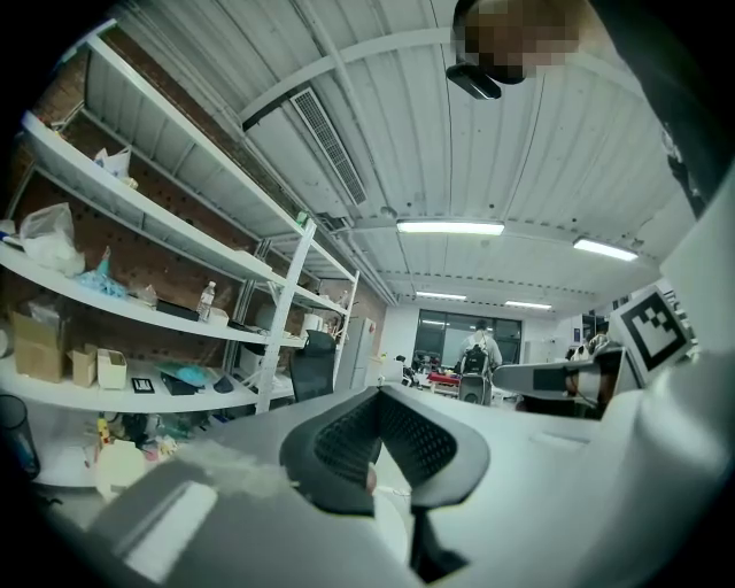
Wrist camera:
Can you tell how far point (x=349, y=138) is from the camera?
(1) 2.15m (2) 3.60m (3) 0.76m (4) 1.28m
4
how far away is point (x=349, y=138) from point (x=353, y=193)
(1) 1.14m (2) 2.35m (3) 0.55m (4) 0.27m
3
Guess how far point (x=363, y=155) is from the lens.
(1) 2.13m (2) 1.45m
2
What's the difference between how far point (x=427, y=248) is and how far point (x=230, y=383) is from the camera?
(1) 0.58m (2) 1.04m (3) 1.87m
3
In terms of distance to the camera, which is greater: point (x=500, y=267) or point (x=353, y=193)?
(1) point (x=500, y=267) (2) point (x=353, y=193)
1
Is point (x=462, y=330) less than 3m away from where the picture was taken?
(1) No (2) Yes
1
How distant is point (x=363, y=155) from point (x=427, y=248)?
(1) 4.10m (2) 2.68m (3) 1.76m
3
